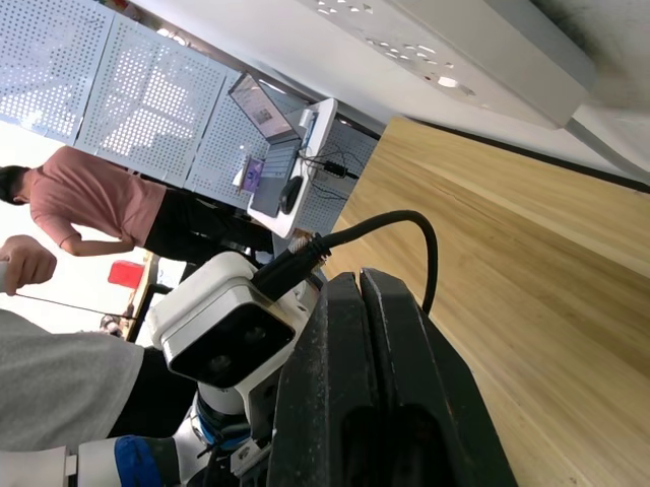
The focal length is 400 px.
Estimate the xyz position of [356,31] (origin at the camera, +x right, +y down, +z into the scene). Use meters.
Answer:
(0.016, -0.103, 0.195)

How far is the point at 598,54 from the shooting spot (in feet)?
0.561

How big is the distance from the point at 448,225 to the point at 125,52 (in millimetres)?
1321

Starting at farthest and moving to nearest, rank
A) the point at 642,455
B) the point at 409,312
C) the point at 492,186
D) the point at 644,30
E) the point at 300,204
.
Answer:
the point at 300,204
the point at 492,186
the point at 642,455
the point at 644,30
the point at 409,312

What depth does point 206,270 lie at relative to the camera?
0.181 meters

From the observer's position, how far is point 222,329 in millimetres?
155

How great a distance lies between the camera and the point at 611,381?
28.6 cm

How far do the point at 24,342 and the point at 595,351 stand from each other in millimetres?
876

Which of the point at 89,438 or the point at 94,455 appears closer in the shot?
the point at 94,455

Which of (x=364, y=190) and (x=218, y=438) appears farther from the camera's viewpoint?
(x=364, y=190)

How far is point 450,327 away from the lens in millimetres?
434

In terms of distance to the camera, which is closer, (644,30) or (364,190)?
(644,30)

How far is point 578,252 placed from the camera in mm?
337

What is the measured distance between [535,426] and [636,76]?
27.4 cm

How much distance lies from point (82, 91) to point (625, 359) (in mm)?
1598

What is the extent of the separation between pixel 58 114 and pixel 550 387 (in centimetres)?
160.5

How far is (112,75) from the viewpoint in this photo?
1.338 meters

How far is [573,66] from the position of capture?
0.521 feet

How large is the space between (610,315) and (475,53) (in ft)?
0.843

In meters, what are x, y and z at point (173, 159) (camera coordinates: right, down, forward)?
(-0.568, -0.304, 1.488)

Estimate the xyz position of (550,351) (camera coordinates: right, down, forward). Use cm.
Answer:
(19.2, 9.4, 33.2)

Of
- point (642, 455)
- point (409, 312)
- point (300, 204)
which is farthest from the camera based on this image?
point (300, 204)

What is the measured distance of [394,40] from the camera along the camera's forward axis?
175 millimetres
